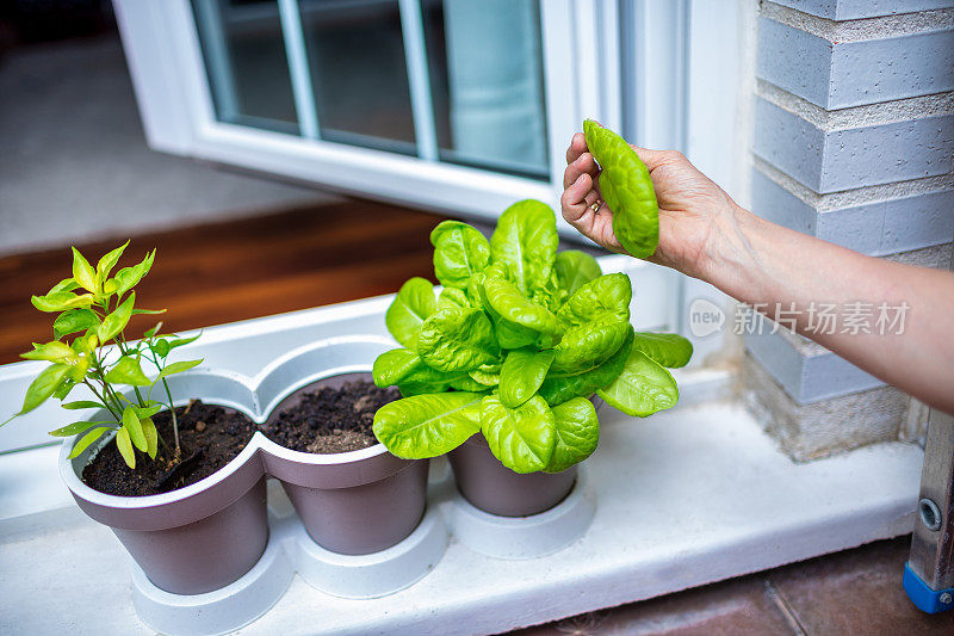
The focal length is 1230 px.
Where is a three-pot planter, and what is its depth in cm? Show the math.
Location: (324, 501)
Endpoints: (88, 512), (578, 494)
Span in pixels = sqrt((578 - 88)^2 + (512 - 494)^2) = 490 px
True span ≈ 38.6 cm
Distance = focal length * true span / span in pixels = 1230 * 38.6 / 490 = 96.9 cm
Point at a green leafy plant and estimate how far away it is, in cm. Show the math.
Location: (516, 349)
Endpoints: (376, 360), (688, 341)
Span in pixels = sqrt((688 - 376)^2 + (360 - 341)^2) = 313 px
True span ≈ 23.1 cm
Distance = focal length * true span / span in pixels = 1230 * 23.1 / 313 = 90.8 cm
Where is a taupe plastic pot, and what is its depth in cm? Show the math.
Location: (186, 514)
Endpoints: (76, 502), (265, 514)
Span in pixels = sqrt((265 - 76)^2 + (514 - 502)^2) = 189 px
True span ≈ 14.2 cm
Distance = focal length * true span / span in pixels = 1230 * 14.2 / 189 = 92.4 cm
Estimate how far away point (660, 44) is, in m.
1.047
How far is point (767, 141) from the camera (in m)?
1.033
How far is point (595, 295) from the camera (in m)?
0.910
